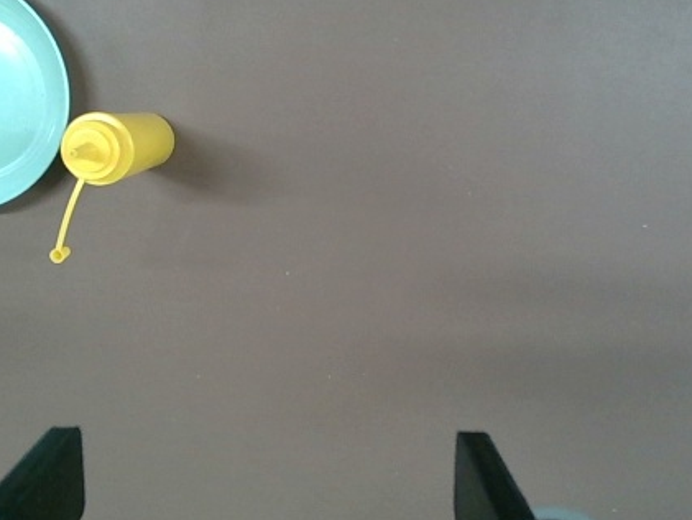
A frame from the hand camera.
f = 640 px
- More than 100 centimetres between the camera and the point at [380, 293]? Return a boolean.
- false
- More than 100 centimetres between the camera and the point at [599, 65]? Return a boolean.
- false
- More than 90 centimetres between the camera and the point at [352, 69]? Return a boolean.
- false
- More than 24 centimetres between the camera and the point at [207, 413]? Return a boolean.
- true
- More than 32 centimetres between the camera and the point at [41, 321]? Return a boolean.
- true
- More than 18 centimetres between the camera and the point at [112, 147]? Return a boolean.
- true
